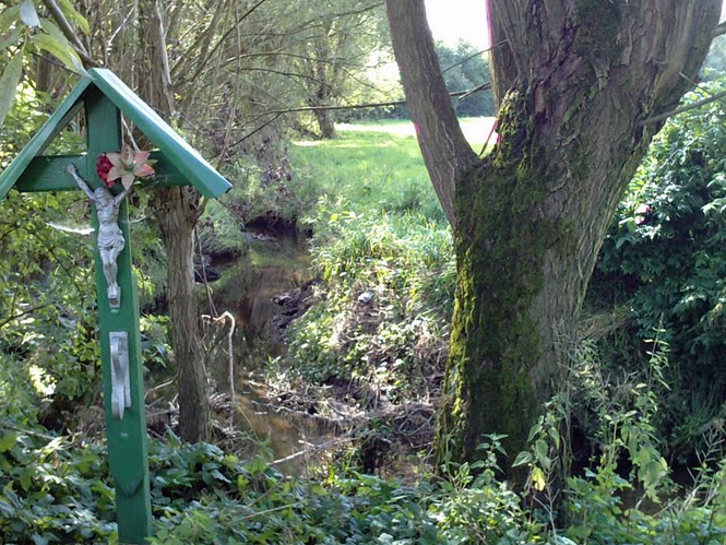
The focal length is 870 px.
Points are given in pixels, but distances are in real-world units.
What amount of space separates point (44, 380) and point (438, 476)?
3323 millimetres

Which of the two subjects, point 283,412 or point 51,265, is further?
point 283,412

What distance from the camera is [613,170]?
4808mm

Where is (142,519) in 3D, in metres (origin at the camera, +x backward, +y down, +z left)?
(-3.24, 0.91, 0.81)

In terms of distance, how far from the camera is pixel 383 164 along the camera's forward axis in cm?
1967

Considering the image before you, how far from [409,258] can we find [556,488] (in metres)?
6.44

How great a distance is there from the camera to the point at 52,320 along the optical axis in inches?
219

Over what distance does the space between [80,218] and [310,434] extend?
3.99m

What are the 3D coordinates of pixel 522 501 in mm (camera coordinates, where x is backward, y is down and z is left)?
(-4670, 1239, -863)

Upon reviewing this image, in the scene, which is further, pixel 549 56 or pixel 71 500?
pixel 549 56

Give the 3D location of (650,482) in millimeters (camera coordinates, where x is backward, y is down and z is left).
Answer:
(-3929, 959, -1315)

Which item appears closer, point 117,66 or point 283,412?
point 117,66

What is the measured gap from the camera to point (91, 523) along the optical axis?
3.35 meters

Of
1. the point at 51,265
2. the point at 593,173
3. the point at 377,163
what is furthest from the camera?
the point at 377,163

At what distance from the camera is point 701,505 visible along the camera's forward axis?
5.54 meters

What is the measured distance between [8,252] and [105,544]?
2.70m

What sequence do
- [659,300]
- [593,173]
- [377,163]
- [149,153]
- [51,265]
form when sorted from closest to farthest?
[149,153]
[593,173]
[51,265]
[659,300]
[377,163]

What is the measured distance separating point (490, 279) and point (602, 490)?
51.8 inches

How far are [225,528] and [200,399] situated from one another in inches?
131

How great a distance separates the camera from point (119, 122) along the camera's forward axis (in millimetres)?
3263

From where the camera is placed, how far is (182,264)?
258 inches

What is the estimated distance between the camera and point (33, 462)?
3544 mm

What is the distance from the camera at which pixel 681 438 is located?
830 centimetres
